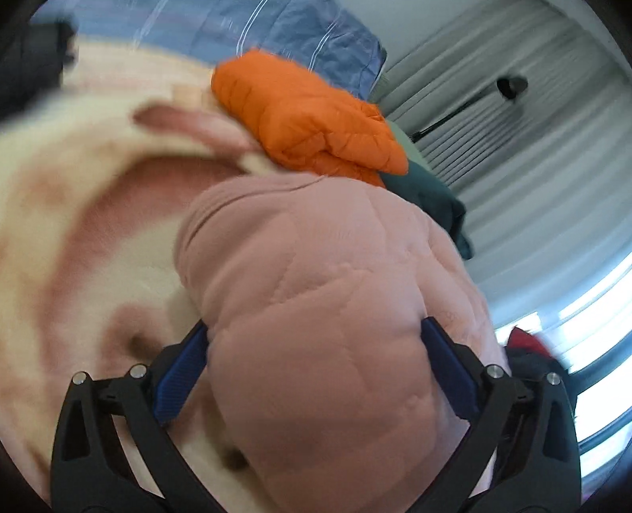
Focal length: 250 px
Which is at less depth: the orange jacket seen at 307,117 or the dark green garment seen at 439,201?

The orange jacket

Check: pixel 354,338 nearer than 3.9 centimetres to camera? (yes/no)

No

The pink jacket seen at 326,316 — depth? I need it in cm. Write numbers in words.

Eight centimetres

